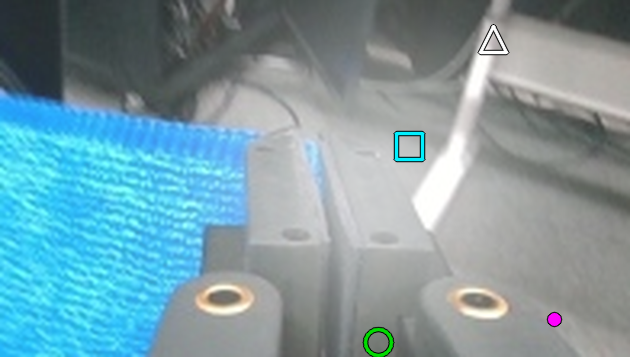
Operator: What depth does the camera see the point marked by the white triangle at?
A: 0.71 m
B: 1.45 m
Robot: B
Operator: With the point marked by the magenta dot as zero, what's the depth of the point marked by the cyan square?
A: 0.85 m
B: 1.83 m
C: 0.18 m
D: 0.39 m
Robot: D
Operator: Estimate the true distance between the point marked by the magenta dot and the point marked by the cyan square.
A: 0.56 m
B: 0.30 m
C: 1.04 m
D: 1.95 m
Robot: A
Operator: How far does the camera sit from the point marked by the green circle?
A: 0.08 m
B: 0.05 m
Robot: A
